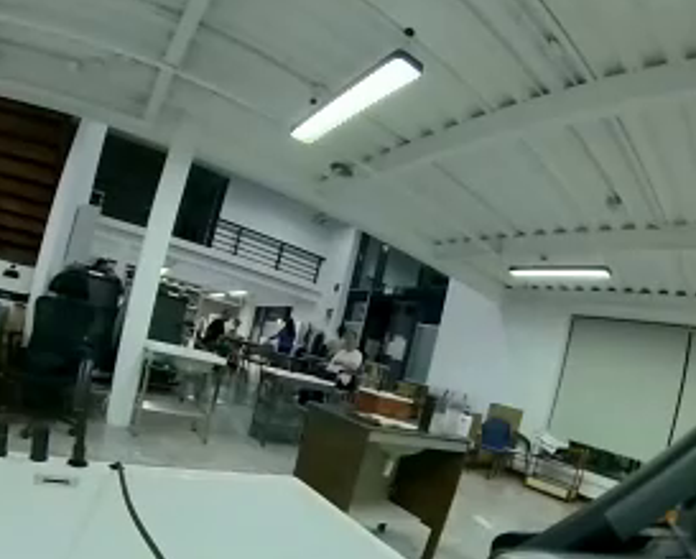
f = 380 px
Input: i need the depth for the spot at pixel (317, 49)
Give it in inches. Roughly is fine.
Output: about 100 in
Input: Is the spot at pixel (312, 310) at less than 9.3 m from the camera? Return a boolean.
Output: true
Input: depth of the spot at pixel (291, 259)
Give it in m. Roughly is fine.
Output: about 6.15 m
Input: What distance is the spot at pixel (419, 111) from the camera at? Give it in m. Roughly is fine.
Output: about 2.98 m
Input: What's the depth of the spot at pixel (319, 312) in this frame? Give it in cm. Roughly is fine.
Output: about 592 cm
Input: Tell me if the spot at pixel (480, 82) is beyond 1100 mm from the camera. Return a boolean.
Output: true
